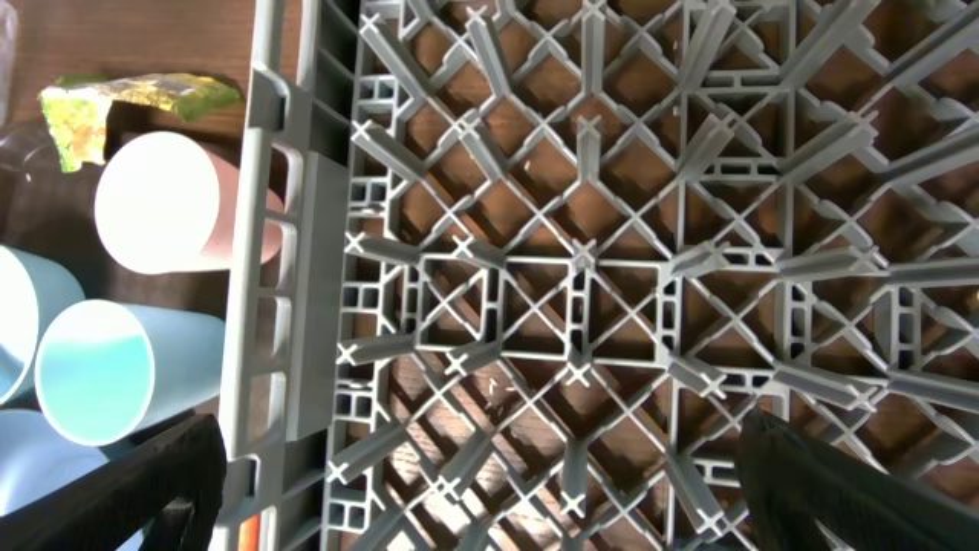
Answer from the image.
Lining up with the pale pink cup at (169, 184) — what's the left/right and up/down move for the gripper? No need to be exact. Say it as you would aloud.
left: seven inches, then up: zero inches
Compute the distance along the gripper's forward axis from the finger tips to the pale pink cup at (169, 184). No need to be exact. Say it as you would aloud.
seven inches
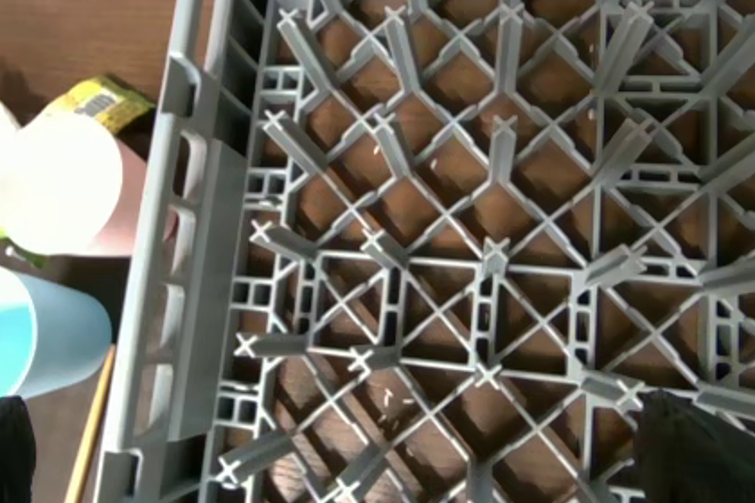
Compute the distance along the gripper's forward axis from the finger tips to the pale pink cup at (71, 180). No need to be exact. Say it as you would aloud.
nine inches
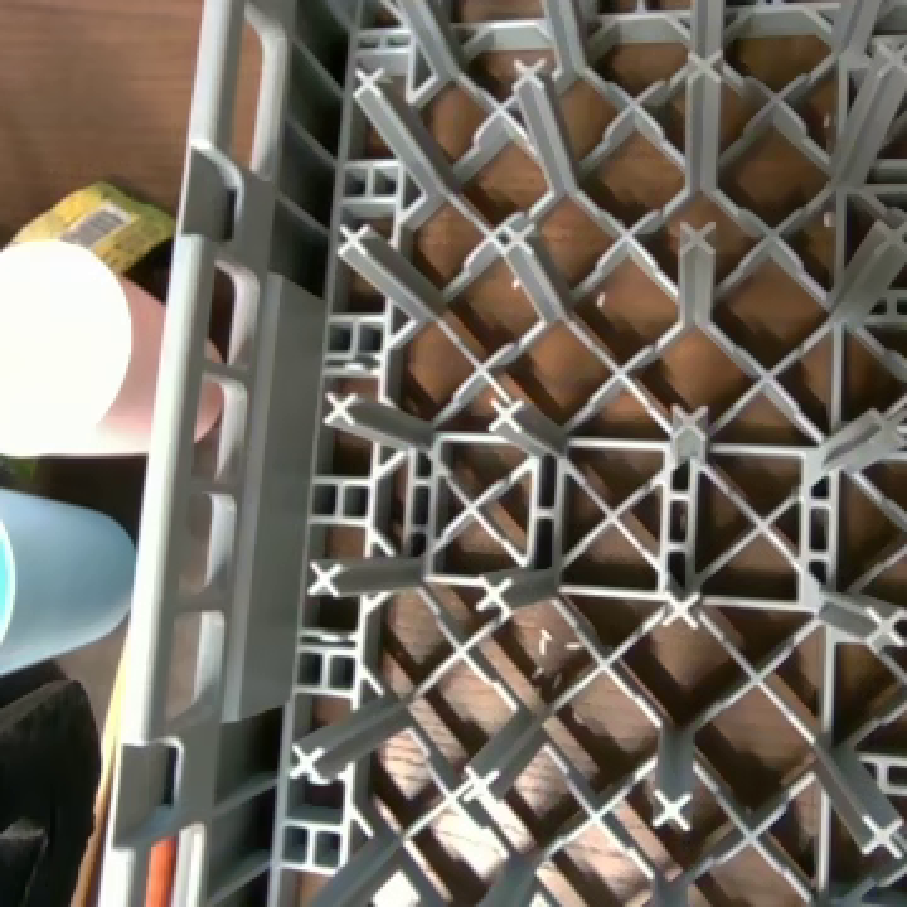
Compute the distance along the gripper's forward axis from the finger tips to the pale pink cup at (56, 326). No need to be exact. Say it as you would aloud.
eight inches
